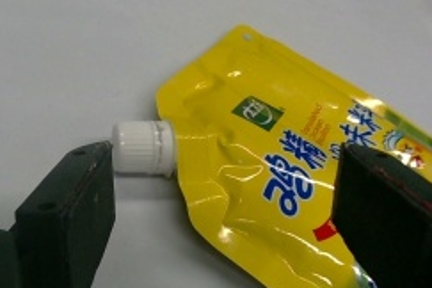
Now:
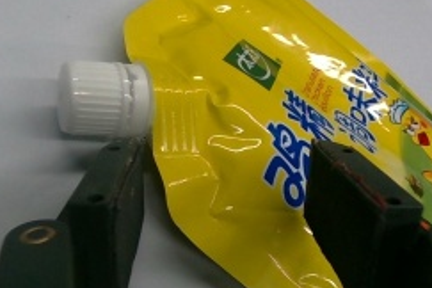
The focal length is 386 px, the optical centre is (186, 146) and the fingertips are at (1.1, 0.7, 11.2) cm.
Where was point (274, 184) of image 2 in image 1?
[272, 199]
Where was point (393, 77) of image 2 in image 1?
[393, 113]
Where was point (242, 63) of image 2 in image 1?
[247, 113]
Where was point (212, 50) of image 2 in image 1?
[224, 106]
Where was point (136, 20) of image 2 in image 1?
[165, 90]
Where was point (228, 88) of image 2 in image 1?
[234, 132]
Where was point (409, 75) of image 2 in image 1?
[415, 110]
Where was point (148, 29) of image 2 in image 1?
[174, 96]
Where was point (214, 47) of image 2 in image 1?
[225, 103]
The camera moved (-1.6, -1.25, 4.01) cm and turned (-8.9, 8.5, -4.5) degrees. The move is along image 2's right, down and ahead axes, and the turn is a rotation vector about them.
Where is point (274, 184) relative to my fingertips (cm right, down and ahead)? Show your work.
Match in image 1: (272, 199)
Lens distortion: small
Corrected for the turn = (272, 199) rotated by (8.9, -8.5, 4.5) degrees = (211, 142)
Disparity in x = 211 - 274 = -63 px
Pixels from centre = 211 - 186 = 25 px
Depth = (focal length * move right - pixels from centre * move ahead) / disparity = (386 * (-1.6) - 25 * 4.01) / (-63) = (-617.6 - 100.25) / (-63) = -717.85 / (-63) = 11.4 cm
Right of the camera = (x - centre x) * depth / focal length = (274 - 186) * 11.4 / 386 = 2.6 cm
Down from the camera = (y - centre y) * depth / focal length = (184 - 146) * 11.4 / 386 = 1.1 cm
From the fingertips = (right, down, depth) - fingertips = (2.6, 1.1, 11.4) - (1.1, 0.7, 11.2) = (1.5, 0.4, 0.2) cm
Between the fingers? yes
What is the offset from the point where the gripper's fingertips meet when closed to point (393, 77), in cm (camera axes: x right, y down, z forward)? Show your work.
Match in image 1: (393, 113)
Lens distortion: small
Corrected for the turn = (393, 113) rotated by (8.9, -8.5, 4.5) degrees = (332, 69)
Disparity in x = 332 - 393 = -61 px
Pixels from centre = 332 - 186 = 146 px
Depth = (focal length * move right - pixels from centre * move ahead) / disparity = (386 * (-1.6) - 146 * 4.01) / (-61) = (-617.6 - 585.46) / (-61) = -1203.06 / (-61) = 19.7 cm
Right of the camera = (x - centre x) * depth / focal length = (393 - 186) * 19.7 / 386 = 10.6 cm
Down from the camera = (y - centre y) * depth / focal length = (77 - 146) * 19.7 / 386 = -3.5 cm
From the fingertips = (right, down, depth) - fingertips = (10.6, -3.5, 19.7) - (1.1, 0.7, 11.2) = (9.5, -4.2, 8.5) cm
Between the fingers? no
